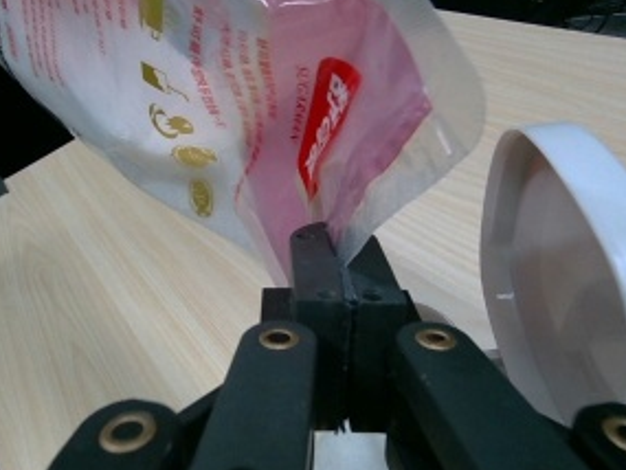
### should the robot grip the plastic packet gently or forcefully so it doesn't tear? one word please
gently

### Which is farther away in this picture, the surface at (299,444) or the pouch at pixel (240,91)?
the pouch at pixel (240,91)

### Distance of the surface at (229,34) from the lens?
11.3 cm

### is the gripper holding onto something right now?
yes, its jaws are pinching the bottom of a plastic bag.

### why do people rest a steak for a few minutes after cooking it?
so it keeps its juices

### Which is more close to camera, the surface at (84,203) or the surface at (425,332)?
the surface at (425,332)

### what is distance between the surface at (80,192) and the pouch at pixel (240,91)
41.4 cm

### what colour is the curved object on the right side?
the curved object on the right is white.

